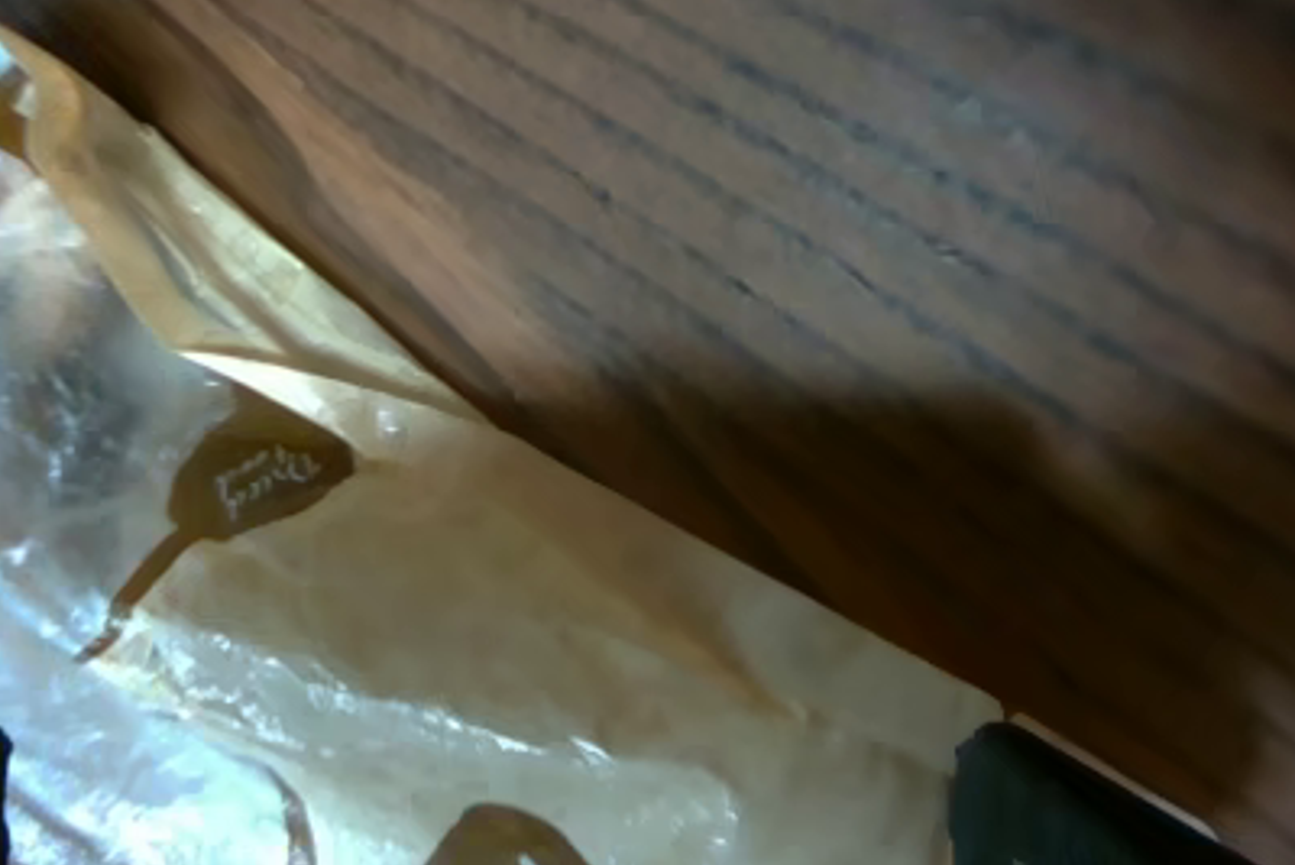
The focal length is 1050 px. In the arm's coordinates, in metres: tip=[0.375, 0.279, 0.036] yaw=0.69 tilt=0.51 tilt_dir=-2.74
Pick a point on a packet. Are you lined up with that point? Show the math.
Packet: pixel (438, 730)
Going straight down, the gripper lands at: (616, 641)
Offset right in the image ~ -0.019 m
Offset up in the image ~ -0.013 m
Image right, in the arm's axes = (cos(yaw), sin(yaw)) = (cos(0.69), sin(0.69)) = (0.771, 0.637)
Image up, in the arm's axes = (-sin(yaw), cos(yaw)) = (-0.637, 0.771)
Move = offset right * image right + offset up * image up = -0.019 * (0.771, 0.637) + (-0.013) * (-0.637, 0.771) = (-0.006, -0.022) m
Goal = tip + move = (0.375, 0.279) + (-0.006, -0.022) = (0.369, 0.257) m
Distance to move = sqrt((-0.006)**2 + (-0.022)**2) = 0.023 m
Lined up (within 0.02 m)? 0.023 >= 0.02, so no
